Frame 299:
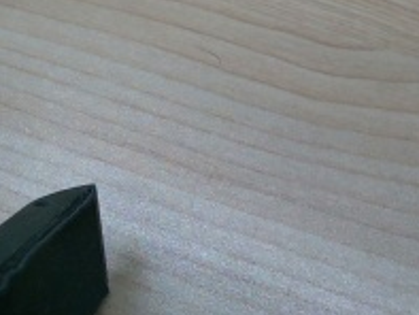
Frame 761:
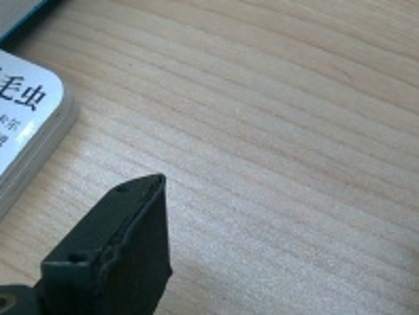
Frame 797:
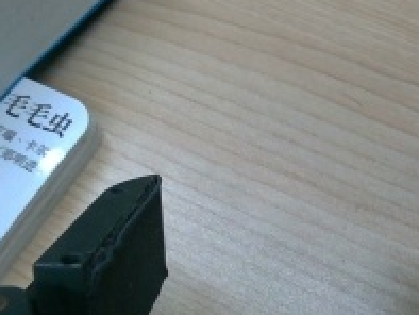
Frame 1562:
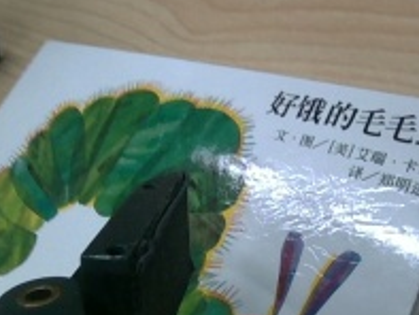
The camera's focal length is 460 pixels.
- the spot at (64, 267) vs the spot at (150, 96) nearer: The spot at (64, 267).
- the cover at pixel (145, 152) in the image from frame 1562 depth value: 6 in.
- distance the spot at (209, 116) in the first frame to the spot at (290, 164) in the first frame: 1 in.
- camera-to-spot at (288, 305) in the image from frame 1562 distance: 4 in.
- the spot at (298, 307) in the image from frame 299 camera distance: 4 in.
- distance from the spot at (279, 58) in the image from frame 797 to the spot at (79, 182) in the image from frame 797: 3 in.
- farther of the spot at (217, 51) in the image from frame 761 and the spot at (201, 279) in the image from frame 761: The spot at (217, 51) in the image from frame 761.
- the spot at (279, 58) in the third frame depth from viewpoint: 6 in.
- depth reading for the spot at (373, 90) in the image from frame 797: 6 in.
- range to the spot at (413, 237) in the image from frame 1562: 3 in.
